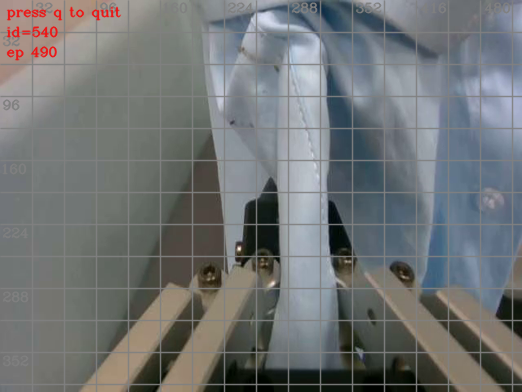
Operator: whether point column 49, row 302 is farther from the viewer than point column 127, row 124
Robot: No
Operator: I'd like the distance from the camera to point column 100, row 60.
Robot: 54.8 centimetres
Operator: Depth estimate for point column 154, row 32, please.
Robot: 67.9 centimetres
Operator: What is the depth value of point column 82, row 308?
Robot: 53.2 centimetres
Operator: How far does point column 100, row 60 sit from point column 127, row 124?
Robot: 11.2 centimetres
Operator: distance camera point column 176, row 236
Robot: 68.0 centimetres
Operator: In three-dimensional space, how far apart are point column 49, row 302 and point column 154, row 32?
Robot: 51.5 centimetres
